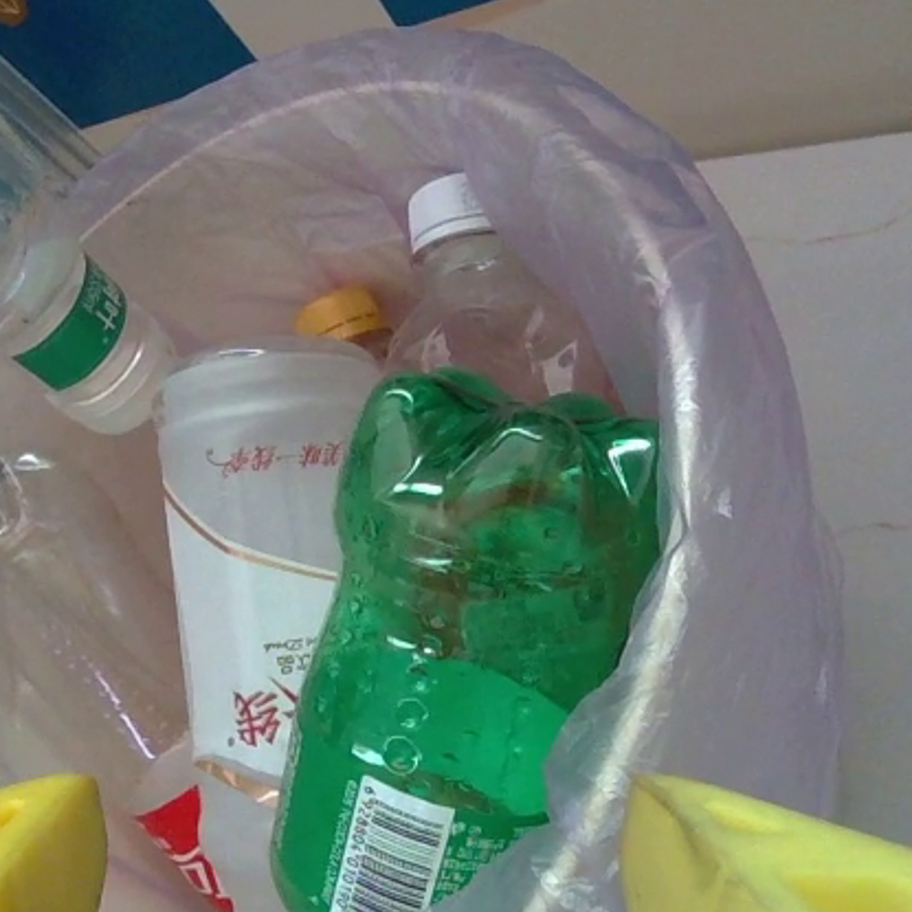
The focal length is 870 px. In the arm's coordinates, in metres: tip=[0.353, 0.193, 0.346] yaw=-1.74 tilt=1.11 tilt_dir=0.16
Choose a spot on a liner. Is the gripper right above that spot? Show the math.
Liner: pixel (752, 535)
Spot straight below the gripper: (493, 860)
Gap right in the image ≈ 0.042 m
Gap up in the image ≈ 0.040 m
Image right, in the arm's axes = (cos(yaw), sin(yaw)) = (cos(-1.74), sin(-1.74)) = (-0.168, -0.986)
Image up, in the arm's axes = (-sin(yaw), cos(yaw)) = (0.986, -0.168)
Move = gap right × image right + gap up × image up = 0.042 × (-0.168, -0.986) + 0.040 × (0.986, -0.168) = (0.032, -0.048) m
New position = tip + move = (0.353, 0.193) + (0.032, -0.048) = (0.385, 0.145) m
Distance to move = √(0.032² + (-0.048)²) = 0.058 m
Lined up (within 0.02 m)? 0.058 ≥ 0.02, so no
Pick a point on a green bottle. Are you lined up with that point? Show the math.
Green bottle: pixel (456, 644)
Spot straight below the gripper: (493, 860)
Gap right in the image ≈ -0.007 m
Gap up in the image ≈ 0.034 m
Image right, in the arm's axes = (cos(yaw), sin(yaw)) = (cos(-1.74), sin(-1.74)) = (-0.168, -0.986)
Image up, in the arm's axes = (-sin(yaw), cos(yaw)) = (0.986, -0.168)
Move = gap right × image right + gap up × image up = -0.007 × (-0.168, -0.986) + 0.034 × (0.986, -0.168) = (0.035, 0.001) m
New position = tip + move = (0.353, 0.193) + (0.035, 0.001) = (0.388, 0.194) m
Distance to move = √(0.035² + 0.001²) = 0.035 m
Lined up (within 0.02 m)? 0.035 ≥ 0.02, so no
